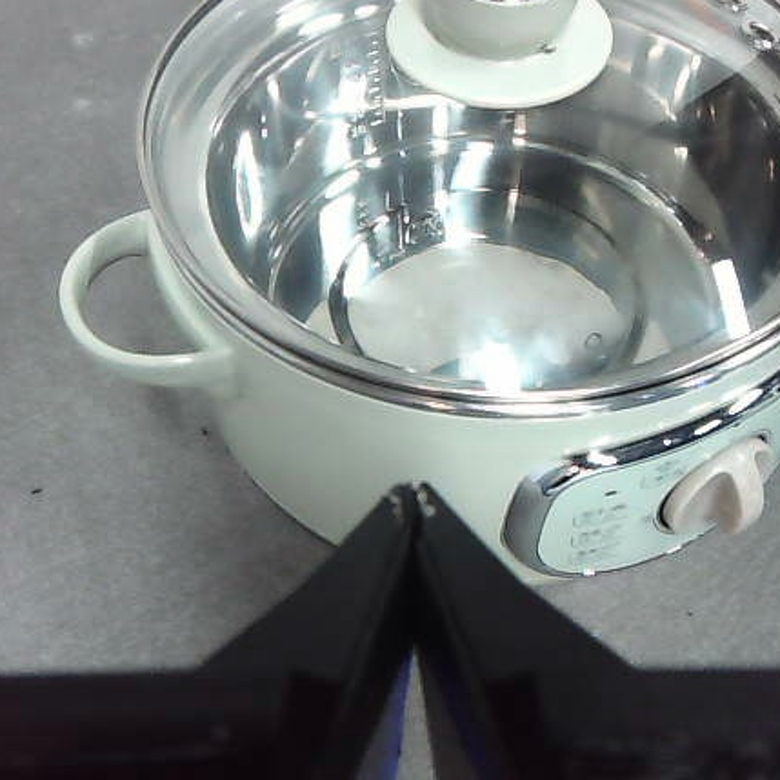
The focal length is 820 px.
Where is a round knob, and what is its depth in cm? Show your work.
Position in the image: (719, 493)
Opposite edges: (672, 531), (771, 463)
Size in the image = sqrt((771 - 672)**2 + (531 - 463)**2) = 120 px
Actual size ~ 3.7 cm
Depth = focal length * actual size / size in the image = 820 * 3.7 / 120 = 25.3 cm
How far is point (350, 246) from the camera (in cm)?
34.8
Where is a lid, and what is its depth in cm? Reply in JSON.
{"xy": [431, 244], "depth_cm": 36.0}
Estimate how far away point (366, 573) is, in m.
0.098
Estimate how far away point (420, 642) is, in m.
0.110
